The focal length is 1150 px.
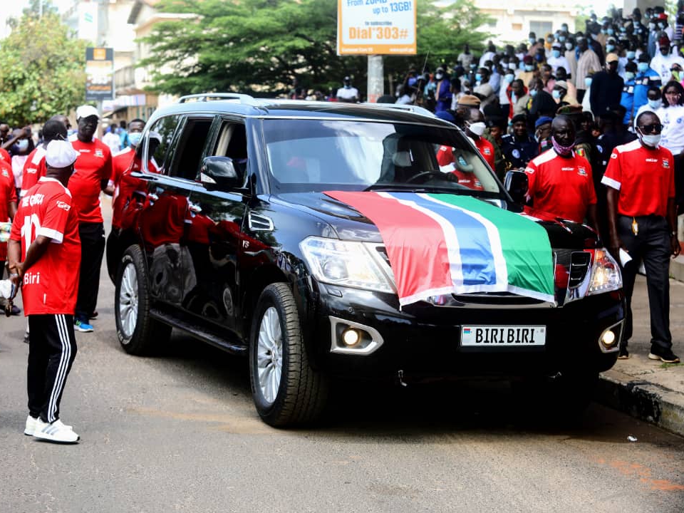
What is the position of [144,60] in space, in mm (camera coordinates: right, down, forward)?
(-5983, -5940, 34685)

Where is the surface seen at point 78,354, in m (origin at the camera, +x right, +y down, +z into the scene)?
(-2.14, 0.80, 9.30)

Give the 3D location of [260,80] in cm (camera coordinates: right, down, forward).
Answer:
(-247, -532, 3479)

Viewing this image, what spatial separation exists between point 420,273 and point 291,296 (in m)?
0.81

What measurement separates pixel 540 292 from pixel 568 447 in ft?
3.15

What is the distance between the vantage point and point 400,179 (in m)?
7.60

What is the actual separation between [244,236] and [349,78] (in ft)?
66.5

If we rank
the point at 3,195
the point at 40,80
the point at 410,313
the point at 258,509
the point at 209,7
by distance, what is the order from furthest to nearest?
1. the point at 40,80
2. the point at 209,7
3. the point at 3,195
4. the point at 410,313
5. the point at 258,509

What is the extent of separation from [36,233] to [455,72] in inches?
810

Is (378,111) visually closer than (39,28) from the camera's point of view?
Yes

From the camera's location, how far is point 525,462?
6250 mm

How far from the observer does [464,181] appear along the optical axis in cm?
784

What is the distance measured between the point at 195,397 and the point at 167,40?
94.3ft

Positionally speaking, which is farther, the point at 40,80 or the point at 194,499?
the point at 40,80

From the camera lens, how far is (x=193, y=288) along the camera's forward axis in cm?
807

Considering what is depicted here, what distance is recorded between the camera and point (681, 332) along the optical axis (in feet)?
32.4

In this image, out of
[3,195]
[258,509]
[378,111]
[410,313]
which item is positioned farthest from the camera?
[3,195]

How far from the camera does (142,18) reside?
7891 centimetres

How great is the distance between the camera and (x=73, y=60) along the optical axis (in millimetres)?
69011

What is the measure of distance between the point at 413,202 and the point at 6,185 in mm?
4644

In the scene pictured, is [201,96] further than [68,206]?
Yes

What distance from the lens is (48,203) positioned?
6.38 meters

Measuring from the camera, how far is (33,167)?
10656 mm
